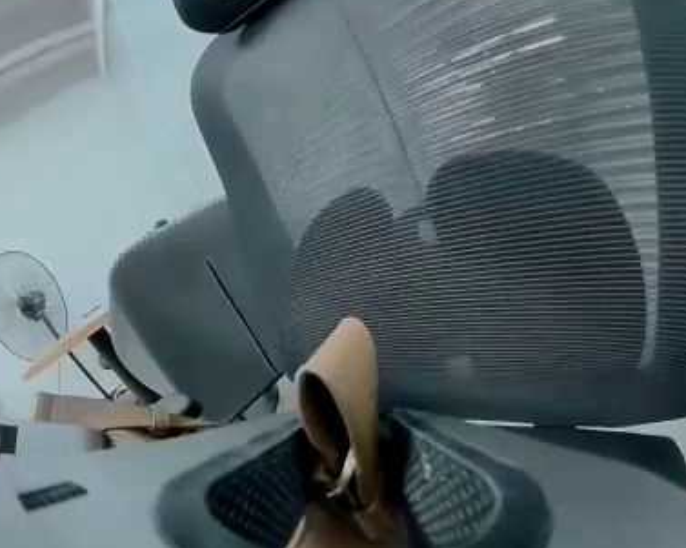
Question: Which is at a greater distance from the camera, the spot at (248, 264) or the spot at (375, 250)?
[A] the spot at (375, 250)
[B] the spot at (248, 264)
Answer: B

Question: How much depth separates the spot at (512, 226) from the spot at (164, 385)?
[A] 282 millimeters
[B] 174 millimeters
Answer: A

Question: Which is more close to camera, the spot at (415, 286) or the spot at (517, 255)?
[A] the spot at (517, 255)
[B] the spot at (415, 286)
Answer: A

